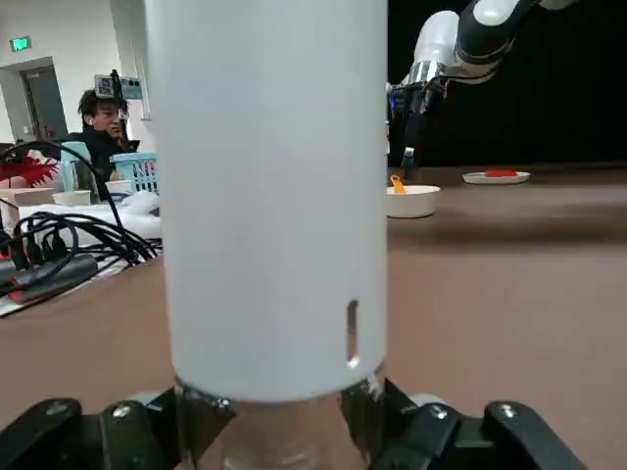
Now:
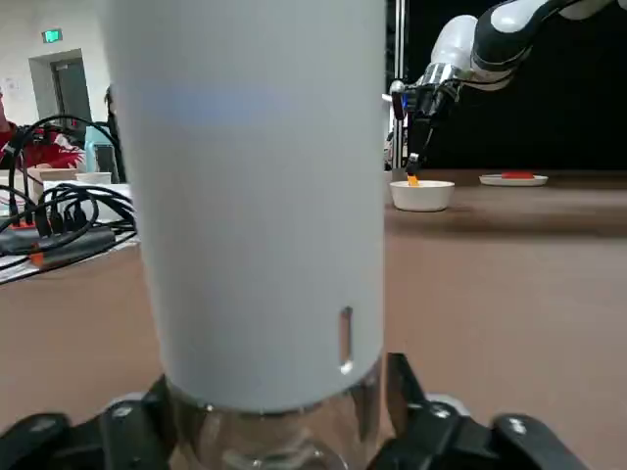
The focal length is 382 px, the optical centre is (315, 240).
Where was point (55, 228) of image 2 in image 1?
[33, 259]
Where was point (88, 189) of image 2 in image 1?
[66, 217]
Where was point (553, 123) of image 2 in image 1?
[531, 117]
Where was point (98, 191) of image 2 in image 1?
[77, 218]
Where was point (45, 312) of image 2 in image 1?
[26, 360]
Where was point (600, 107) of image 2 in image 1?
[576, 100]
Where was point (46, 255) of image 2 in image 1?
[25, 289]
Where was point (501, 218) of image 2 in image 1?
[488, 222]
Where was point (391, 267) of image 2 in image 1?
hidden
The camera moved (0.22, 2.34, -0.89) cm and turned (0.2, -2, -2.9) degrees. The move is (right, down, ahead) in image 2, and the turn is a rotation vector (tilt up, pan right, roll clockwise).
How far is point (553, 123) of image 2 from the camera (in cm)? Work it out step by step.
Match in image 1: (531, 117)
Lens distortion: small
Without the rotation = (531, 117) rotated by (-0.2, 2, 2.9) degrees = (555, 128)
Disparity in y = 128 - 123 = 5 px, too small to triangulate
Depth ~ 157.0 cm
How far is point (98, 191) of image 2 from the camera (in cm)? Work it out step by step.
Match in image 1: (77, 218)
Lens distortion: small
Without the rotation = (77, 218) rotated by (-0.2, 2, 2.9) degrees = (97, 208)
Disparity in y = 208 - 191 = 17 px
Pixels from centre = 208 - 240 = -32 px
Depth = (focal length * move down - pixels from centre * move ahead) / disparity = (382 * 2.34 - (-32) * (-0.89)) / 17 = (893.88 - 28.48) / 17 = 865.4 / 17 = 50.9 cm
